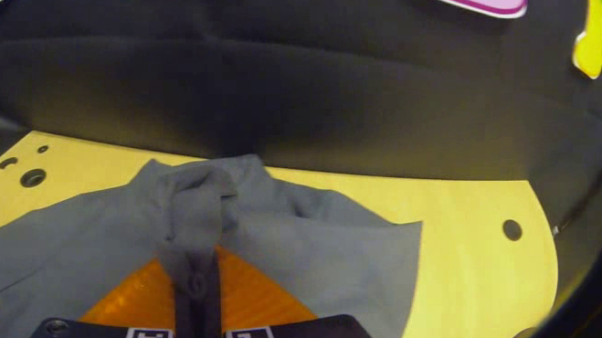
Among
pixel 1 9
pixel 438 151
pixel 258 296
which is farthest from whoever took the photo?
pixel 438 151

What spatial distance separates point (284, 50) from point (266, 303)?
26.2 cm

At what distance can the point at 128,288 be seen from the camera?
9.4 centimetres

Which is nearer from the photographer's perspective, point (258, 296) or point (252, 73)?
point (258, 296)

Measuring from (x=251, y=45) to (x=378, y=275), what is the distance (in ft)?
0.985

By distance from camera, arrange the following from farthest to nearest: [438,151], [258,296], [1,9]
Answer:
[438,151] > [1,9] > [258,296]

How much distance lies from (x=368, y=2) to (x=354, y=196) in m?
0.319

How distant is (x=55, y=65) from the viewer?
0.855 feet

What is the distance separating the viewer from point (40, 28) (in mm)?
202

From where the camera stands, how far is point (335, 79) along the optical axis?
31.5 cm

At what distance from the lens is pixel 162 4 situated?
0.699 feet

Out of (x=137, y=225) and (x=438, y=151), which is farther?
(x=438, y=151)

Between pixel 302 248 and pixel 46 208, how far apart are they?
36.7 centimetres

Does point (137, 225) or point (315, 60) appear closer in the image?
point (315, 60)

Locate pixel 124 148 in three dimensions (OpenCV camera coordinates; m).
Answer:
(-0.314, -0.036, 0.457)

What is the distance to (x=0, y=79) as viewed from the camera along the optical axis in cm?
26.0

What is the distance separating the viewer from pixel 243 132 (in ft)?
1.324

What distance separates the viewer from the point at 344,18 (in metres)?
0.247

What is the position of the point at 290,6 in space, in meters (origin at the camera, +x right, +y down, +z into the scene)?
(0.001, -0.164, 0.232)

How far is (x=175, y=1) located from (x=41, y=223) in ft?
1.257

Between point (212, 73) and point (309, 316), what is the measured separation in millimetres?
295

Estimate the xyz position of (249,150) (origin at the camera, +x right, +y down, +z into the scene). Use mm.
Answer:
(-78, -32, 443)

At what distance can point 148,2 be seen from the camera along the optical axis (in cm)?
20.8
